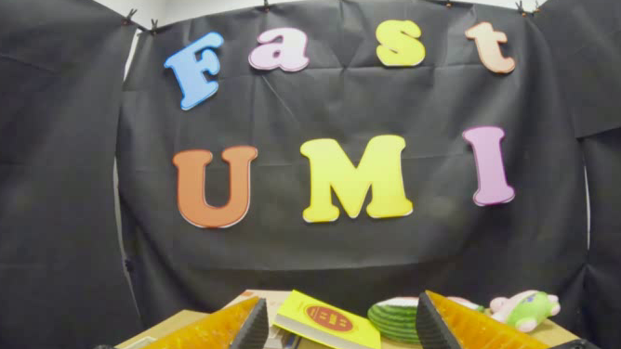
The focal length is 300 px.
The depth of the yellow book at (329, 324) is 25.5 inches.
Between the plush toy at (525, 308) and point (163, 208), the lens is nearest to the plush toy at (525, 308).
From where the picture was taken, point (159, 190) is about 42.4 inches away.
The distance between the lens and point (592, 247) is 28.2 inches.
The depth of point (159, 196) is 42.2 inches.
The picture puts point (558, 116) at a depth of 33.1 inches.
Ranking point (463, 193) and point (145, 282) by depth, the farther comes out as point (145, 282).
The segment joining the yellow book at (329, 324) and the plush toy at (525, 308) has a length of 18.8 inches.
